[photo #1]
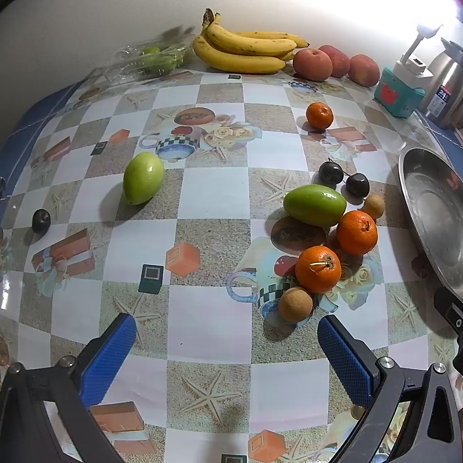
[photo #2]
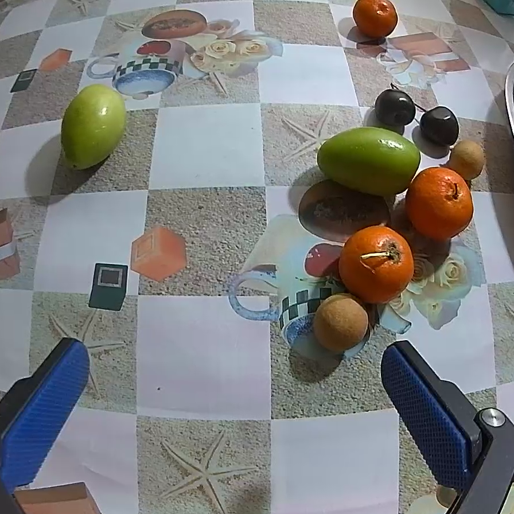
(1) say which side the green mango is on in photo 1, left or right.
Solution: right
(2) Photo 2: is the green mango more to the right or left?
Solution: right
